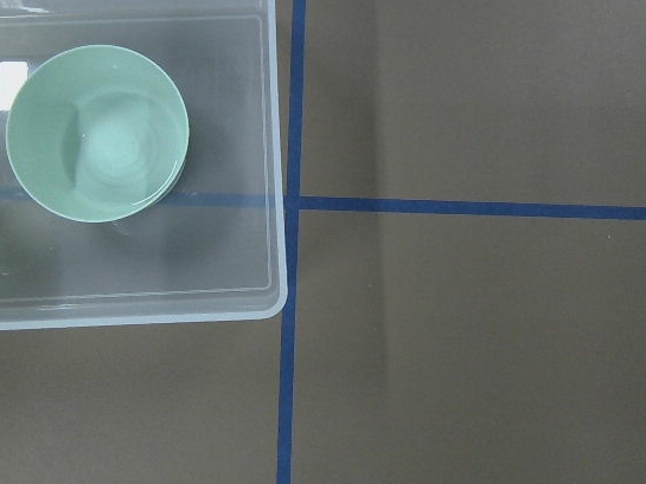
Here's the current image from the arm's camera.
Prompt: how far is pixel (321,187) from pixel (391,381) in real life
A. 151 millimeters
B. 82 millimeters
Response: A.

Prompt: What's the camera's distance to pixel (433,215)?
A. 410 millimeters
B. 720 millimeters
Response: A.

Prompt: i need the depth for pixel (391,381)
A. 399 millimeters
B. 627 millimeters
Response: A.

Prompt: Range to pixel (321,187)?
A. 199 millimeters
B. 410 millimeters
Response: B.

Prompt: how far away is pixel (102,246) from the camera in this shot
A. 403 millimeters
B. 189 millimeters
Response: A.

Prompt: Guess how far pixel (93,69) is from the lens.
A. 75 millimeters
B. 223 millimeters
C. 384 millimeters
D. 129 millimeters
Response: C.

